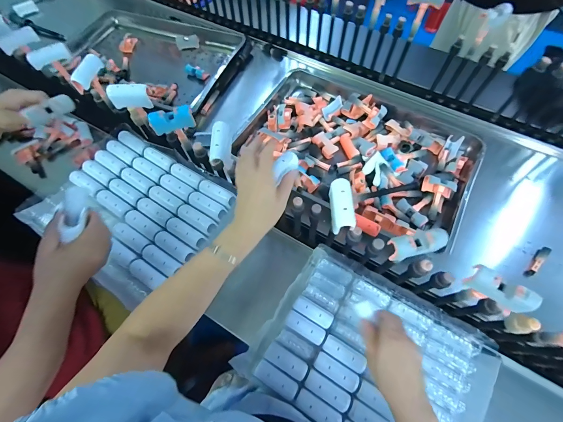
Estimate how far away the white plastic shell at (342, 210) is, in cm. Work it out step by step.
Endpoints: (334, 179), (338, 233)
Actual size ≈ 7.9 cm
Apparent size = sqrt((338 - 334)^2 + (233 - 179)^2) = 54 px
Focal length ≈ 270 px
Depth = focal length * actual size / apparent size = 270 * 7.9 / 54 = 39.5 cm
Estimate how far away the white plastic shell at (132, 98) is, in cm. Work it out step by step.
Endpoints: (107, 97), (148, 96)
Actual size ≈ 7.8 cm
Apparent size = sqrt((148 - 107)^2 + (97 - 96)^2) = 41 px
Depth = focal length * actual size / apparent size = 270 * 7.8 / 41 = 51.4 cm
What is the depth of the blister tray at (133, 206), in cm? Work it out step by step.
Endpoints: (72, 171), (184, 263)
Actual size ≈ 28.0 cm
Apparent size = sqrt((184 - 72)^2 + (263 - 171)^2) = 145 px
Depth = focal length * actual size / apparent size = 270 * 28.0 / 145 = 52.1 cm
